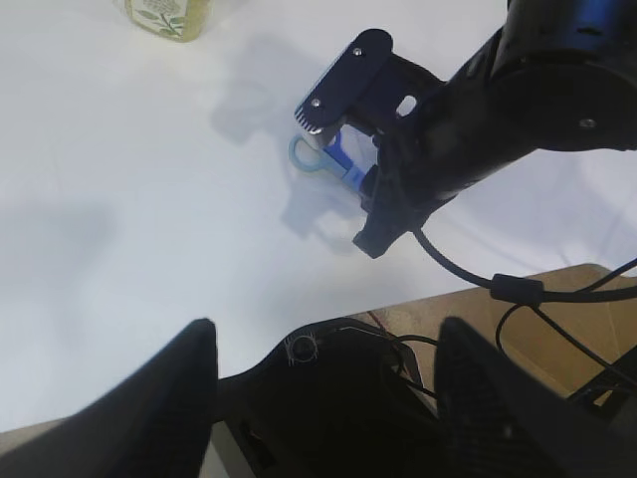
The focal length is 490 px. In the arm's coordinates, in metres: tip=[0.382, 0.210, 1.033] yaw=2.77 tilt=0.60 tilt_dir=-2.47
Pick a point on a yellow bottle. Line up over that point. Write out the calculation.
Yellow bottle: at (177, 20)
Spot straight below the gripper: (208, 309)
Error right in the image ~ -0.034 m
Error up in the image ~ 0.213 m
Image right, in the arm's axes = (cos(yaw), sin(yaw)) = (cos(2.77), sin(2.77)) = (-0.932, 0.363)
Image up, in the arm's axes = (-sin(yaw), cos(yaw)) = (-0.363, -0.932)
Move = error right * image right + error up * image up = -0.034 * (-0.932, 0.363) + 0.213 * (-0.363, -0.932) = (-0.046, -0.211) m
Target = tip + move = (0.382, 0.210) + (-0.046, -0.211) = (0.336, -0.001) m
Distance to move = sqrt((-0.046)**2 + (-0.211)**2) = 0.216 m
Already lined up (within 0.02 m)? 0.216 >= 0.02, so no
